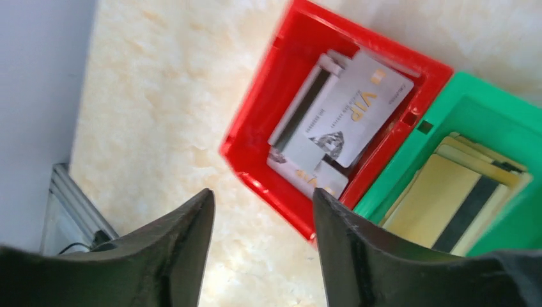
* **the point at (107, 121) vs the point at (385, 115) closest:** the point at (385, 115)
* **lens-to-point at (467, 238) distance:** 209 millimeters
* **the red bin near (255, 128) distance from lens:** 252 millimeters
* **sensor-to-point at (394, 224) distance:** 235 millimeters
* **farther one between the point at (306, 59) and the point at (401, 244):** the point at (306, 59)
